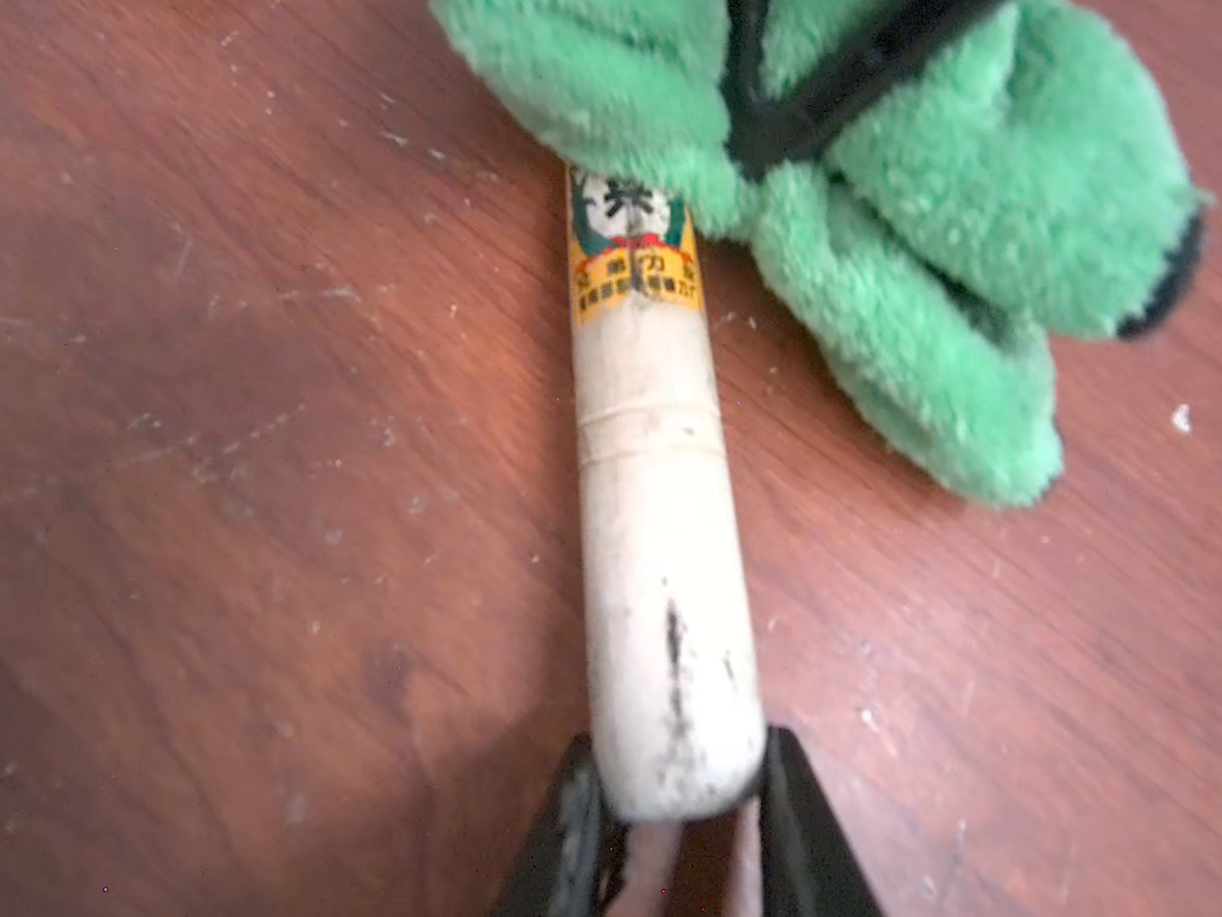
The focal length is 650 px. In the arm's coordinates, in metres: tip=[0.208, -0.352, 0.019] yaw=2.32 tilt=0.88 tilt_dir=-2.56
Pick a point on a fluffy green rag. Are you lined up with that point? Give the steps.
Fluffy green rag: at (986, 218)
Where the gripper would land, going straight down: (686, 752)
Gap right in the image ≈ 0.032 m
Gap up in the image ≈ 0.063 m
Image right, in the arm's axes = (cos(yaw), sin(yaw)) = (cos(2.32), sin(2.32)) = (-0.681, 0.732)
Image up, in the arm's axes = (-sin(yaw), cos(yaw)) = (-0.732, -0.681)
Move = gap right * image right + gap up * image up = 0.032 * (-0.681, 0.732) + 0.063 * (-0.732, -0.681) = (-0.068, -0.019) m
Goal = tip + move = (0.208, -0.352) + (-0.068, -0.019) = (0.140, -0.371) m
Length of the move = sqrt((-0.068)^2 + (-0.019)^2) = 0.071 m
Lined up (within 0.02 m)? 0.071 >= 0.02, so no
